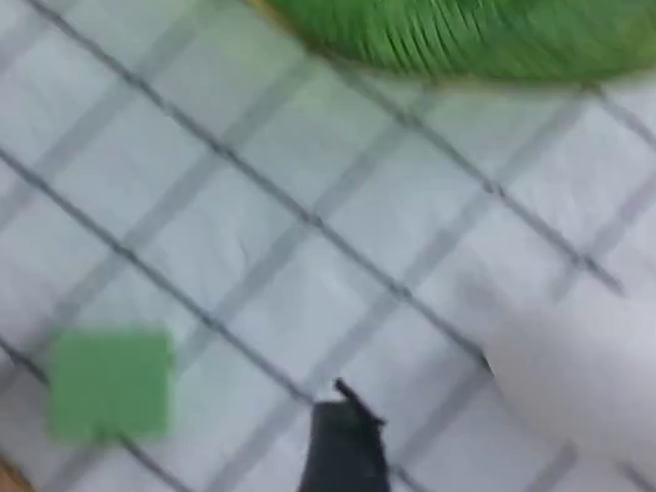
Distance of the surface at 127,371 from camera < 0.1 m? no
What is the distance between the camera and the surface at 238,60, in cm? 35.9 cm
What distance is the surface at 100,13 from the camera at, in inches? 14.0 in
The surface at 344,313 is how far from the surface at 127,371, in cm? 7.5 cm
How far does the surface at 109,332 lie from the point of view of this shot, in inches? 12.5 in
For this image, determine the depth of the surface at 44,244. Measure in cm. 34.8 cm
